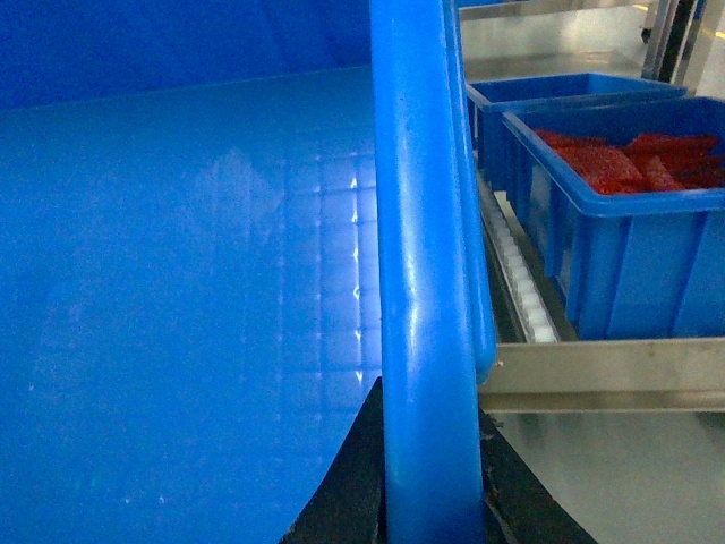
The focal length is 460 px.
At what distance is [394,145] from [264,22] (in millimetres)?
220

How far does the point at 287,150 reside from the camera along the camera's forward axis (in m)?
0.279

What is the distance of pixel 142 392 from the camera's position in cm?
24.8

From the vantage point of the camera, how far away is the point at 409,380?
7.5 centimetres

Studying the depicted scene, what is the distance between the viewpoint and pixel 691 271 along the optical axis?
0.439m

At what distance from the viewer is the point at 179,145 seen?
0.953 feet

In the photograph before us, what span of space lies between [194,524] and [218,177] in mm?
193

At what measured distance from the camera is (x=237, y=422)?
0.235 meters

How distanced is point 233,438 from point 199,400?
0.028 m

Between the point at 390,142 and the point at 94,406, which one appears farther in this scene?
the point at 94,406

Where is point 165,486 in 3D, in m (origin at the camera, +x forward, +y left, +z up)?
(0.230, 0.105, -0.105)

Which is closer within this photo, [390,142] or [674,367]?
[390,142]

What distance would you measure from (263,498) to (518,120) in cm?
74.9

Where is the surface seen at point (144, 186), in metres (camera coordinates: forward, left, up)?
(0.285, 0.143, 0.060)

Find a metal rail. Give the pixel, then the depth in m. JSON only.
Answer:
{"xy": [600, 367], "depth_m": 0.483}

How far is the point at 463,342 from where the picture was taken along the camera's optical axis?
7.8 centimetres

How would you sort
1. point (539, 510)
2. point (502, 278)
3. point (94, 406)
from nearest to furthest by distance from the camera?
point (539, 510)
point (94, 406)
point (502, 278)

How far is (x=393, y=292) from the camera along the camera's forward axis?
83 mm
